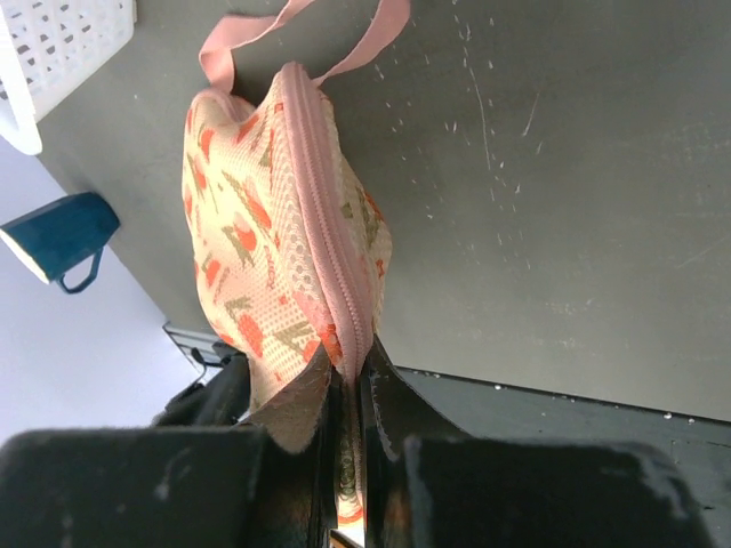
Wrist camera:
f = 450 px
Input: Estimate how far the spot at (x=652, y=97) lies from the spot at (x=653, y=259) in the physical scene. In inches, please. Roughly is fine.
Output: 3
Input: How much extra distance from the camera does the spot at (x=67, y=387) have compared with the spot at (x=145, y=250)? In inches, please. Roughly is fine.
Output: 4
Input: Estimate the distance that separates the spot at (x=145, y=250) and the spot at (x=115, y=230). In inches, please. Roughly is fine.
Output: 2
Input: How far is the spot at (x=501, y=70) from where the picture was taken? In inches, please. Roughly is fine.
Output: 7
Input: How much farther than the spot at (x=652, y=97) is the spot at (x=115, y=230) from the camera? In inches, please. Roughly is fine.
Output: 18
